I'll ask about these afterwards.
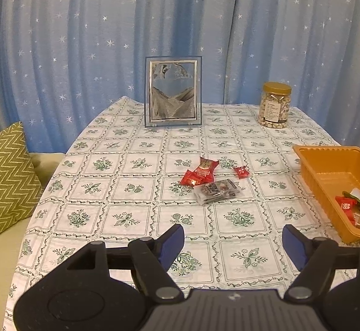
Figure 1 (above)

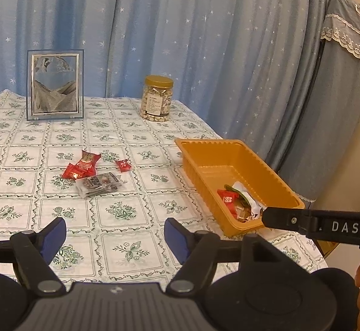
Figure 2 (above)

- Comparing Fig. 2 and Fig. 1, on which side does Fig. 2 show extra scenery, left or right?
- right
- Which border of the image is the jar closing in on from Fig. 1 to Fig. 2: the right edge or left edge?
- left edge
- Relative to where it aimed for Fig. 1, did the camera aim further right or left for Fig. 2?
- right
